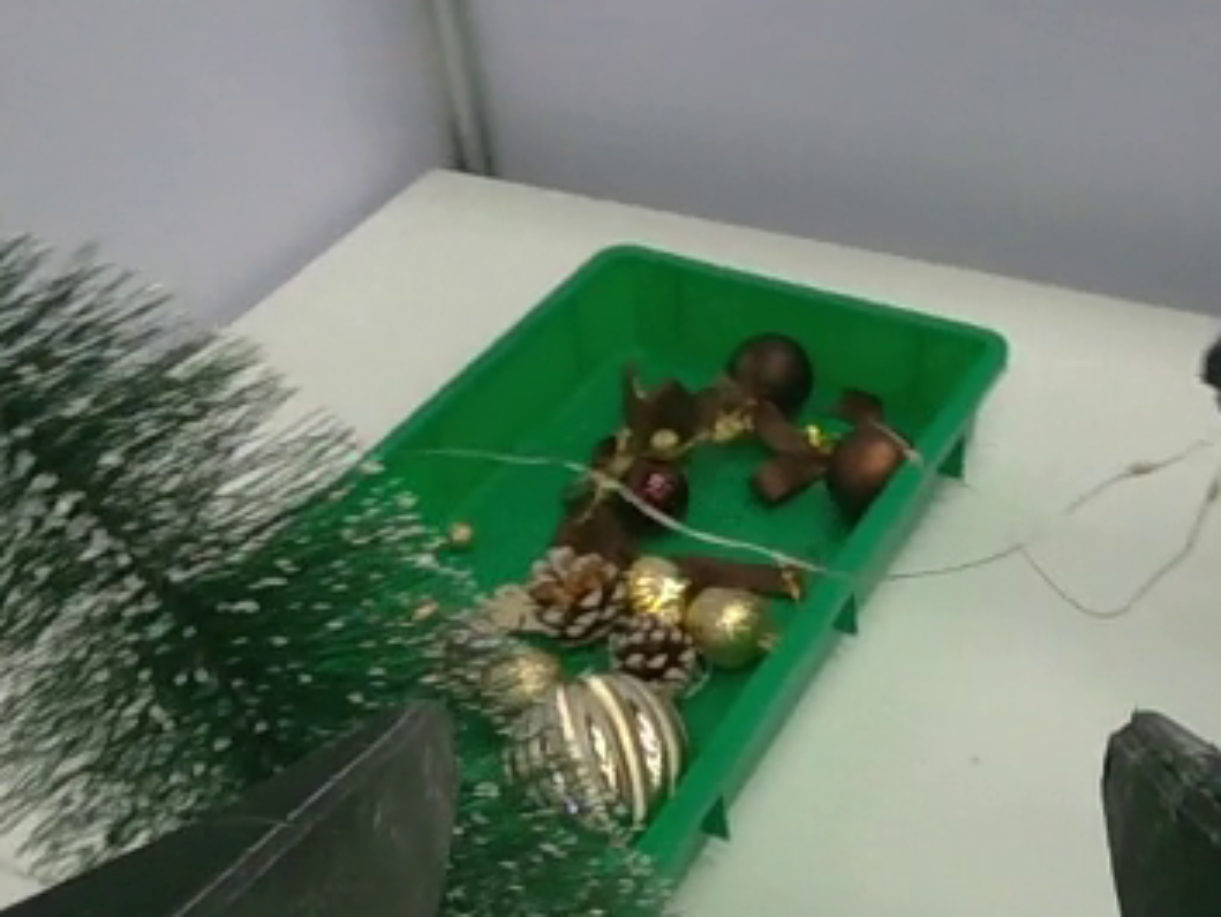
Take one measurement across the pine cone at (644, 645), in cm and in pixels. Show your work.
True size ≈ 4.0 cm
Opposite edges: (613, 631), (699, 669)
Apparent size = sqrt((699 - 613)^2 + (669 - 631)^2) = 94 px
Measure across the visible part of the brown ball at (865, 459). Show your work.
True size ≈ 4.4 cm
Opposite edges: (833, 498), (891, 429)
Apparent size = sqrt((891 - 833)^2 + (498 - 429)^2) = 90 px
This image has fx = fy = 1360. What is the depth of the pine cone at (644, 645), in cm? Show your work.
Distance = focal length * true size / apparent size = 1360 * 4.0 / 94 = 57.9 cm
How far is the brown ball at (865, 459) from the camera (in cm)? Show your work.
Distance = focal length * true size / apparent size = 1360 * 4.4 / 90 = 66.5 cm
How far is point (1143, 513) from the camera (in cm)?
68.2
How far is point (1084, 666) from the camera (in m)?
0.609
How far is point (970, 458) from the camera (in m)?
0.721
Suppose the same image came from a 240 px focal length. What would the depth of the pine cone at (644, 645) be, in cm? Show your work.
Distance = focal length * true size / apparent size = 240 * 4.0 / 94 = 10.2 cm
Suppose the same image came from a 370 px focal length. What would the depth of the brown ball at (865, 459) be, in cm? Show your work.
Distance = focal length * true size / apparent size = 370 * 4.4 / 90 = 18.1 cm
